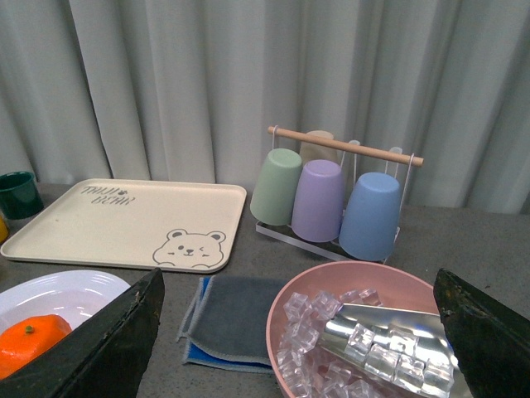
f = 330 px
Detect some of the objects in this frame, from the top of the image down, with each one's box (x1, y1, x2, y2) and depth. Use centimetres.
- cup rack: [256, 125, 424, 261], 54.9 cm
- green cup: [250, 148, 302, 226], 50.9 cm
- purple cup: [292, 159, 345, 242], 46.1 cm
- green cup: [0, 172, 44, 220], 62.6 cm
- blue cup: [339, 172, 402, 261], 42.9 cm
- beige bear tray: [0, 179, 247, 273], 61.4 cm
- pink bowl: [266, 260, 438, 398], 37.5 cm
- white plate: [0, 270, 130, 332], 44.2 cm
- clear ice cube: [359, 288, 383, 306], 37.1 cm
- clear ice cube: [340, 289, 364, 304], 37.3 cm
- clear ice cube: [311, 291, 341, 320], 35.1 cm
- clear ice cube: [283, 292, 312, 322], 35.0 cm
- metal ice scoop: [317, 304, 472, 398], 32.1 cm
- orange persimmon: [0, 314, 72, 380], 33.2 cm
- clear ice cube: [344, 323, 375, 364], 30.7 cm
- clear ice cube: [388, 325, 419, 357], 30.4 cm
- clear ice cube: [364, 344, 400, 381], 29.2 cm
- clear ice cube: [393, 354, 425, 393], 28.0 cm

